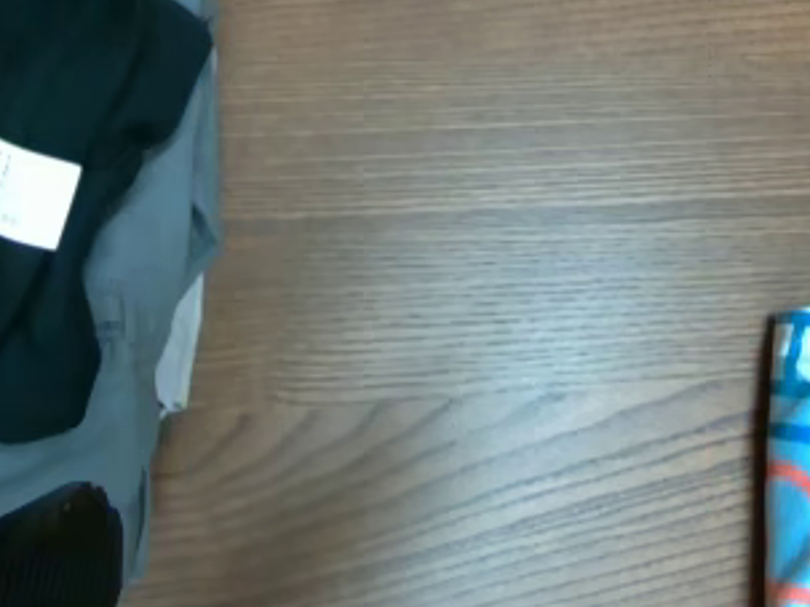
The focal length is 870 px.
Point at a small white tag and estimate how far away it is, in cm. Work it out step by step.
Location: (20, 183)
Edges: (3, 234), (31, 150)
Size in the image = sqrt((31 - 3)**2 + (234 - 150)**2) = 89 px
True size ~ 2.5 cm
Distance = focal length * true size / size in the image = 870 * 2.5 / 89 = 24.4 cm
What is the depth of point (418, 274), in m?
0.422
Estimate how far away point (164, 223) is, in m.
0.329
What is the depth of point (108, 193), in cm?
27.2
